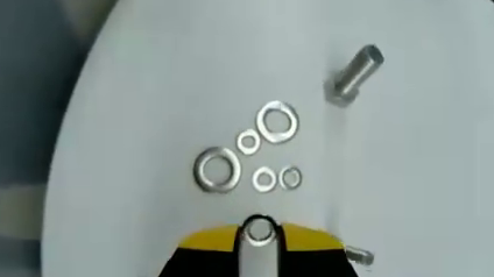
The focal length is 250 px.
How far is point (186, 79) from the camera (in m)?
0.206
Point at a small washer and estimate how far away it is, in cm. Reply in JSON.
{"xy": [224, 153], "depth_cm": 18.8}
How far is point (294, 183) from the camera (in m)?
0.185
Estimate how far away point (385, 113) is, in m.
0.214
